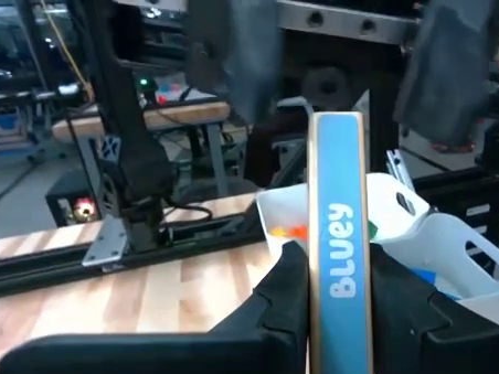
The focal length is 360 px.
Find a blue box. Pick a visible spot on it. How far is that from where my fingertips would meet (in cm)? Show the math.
Where the fingertips would meet: pixel (331, 264), depth ≈ 11.0 cm
Blue box: pixel (340, 238), depth ≈ 8.8 cm
Ahead = object depth − fingertip depth = 8.8 − 11.0 = -2.2 cm
Right of the fingertips ≈ 0.0 cm
Down from the fingertips ≈ -1.0 cm
Straight-line distance = √(ahead² + right² + down²) = √((-2.2)² + 0.0² + (-1.0)²) = 2.4 cm
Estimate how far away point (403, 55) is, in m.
0.150
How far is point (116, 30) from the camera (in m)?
0.138
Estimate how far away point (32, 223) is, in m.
2.571
